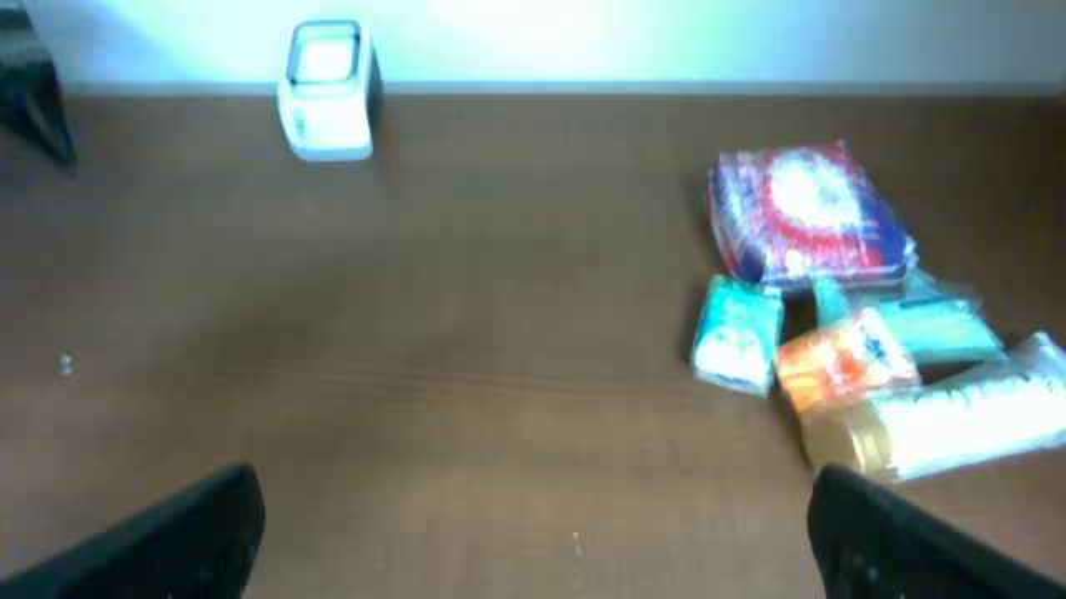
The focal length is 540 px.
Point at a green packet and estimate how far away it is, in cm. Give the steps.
Pixel: (742, 318)
Opposite edges: (699, 325), (777, 344)
Span in pixels = √((777 − 699)² + (344 − 325)²) = 80 px
Physical span ≈ 5.4 cm
Depth = focal length × physical span ÷ span in pixels = 540 × 5.4 ÷ 80 = 36.5 cm
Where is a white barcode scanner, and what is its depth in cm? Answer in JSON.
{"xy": [330, 84], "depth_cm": 54.9}
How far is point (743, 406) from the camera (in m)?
0.387
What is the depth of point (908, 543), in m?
0.069
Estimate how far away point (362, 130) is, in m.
0.564
